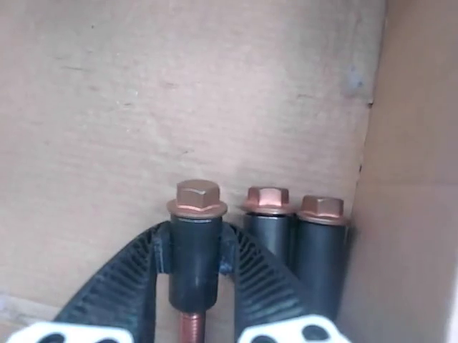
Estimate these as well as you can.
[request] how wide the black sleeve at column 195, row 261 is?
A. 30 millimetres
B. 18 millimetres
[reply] B. 18 millimetres
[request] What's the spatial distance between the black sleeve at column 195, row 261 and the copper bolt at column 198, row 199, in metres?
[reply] 0.022 metres
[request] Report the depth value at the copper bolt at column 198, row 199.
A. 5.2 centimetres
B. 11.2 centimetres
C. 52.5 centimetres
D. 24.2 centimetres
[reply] B. 11.2 centimetres
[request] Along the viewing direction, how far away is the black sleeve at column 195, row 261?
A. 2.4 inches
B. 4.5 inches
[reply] B. 4.5 inches
